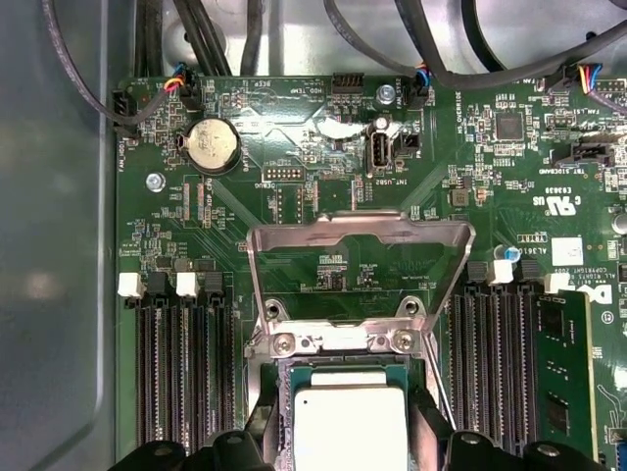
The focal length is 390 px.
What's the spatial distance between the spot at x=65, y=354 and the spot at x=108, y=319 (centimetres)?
2.5
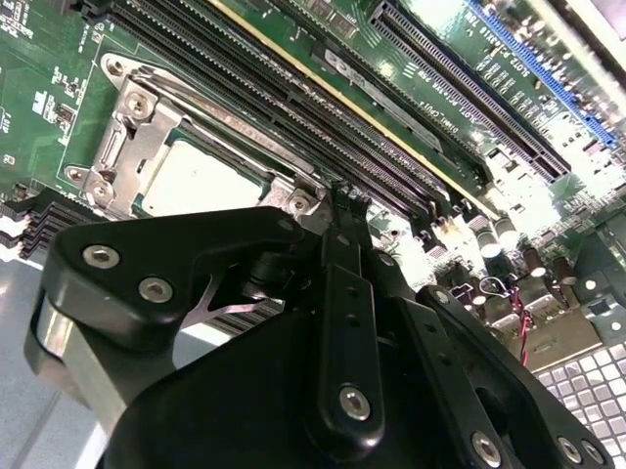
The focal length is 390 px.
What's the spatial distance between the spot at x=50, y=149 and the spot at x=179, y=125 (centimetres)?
6.2
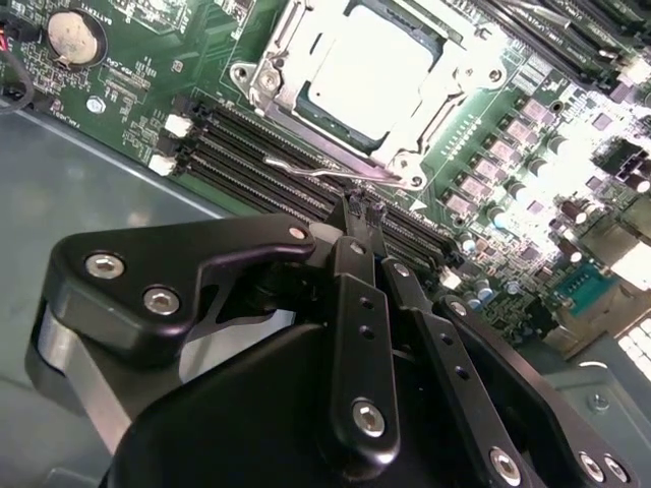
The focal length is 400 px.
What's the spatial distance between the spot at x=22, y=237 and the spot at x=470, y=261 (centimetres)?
23.9
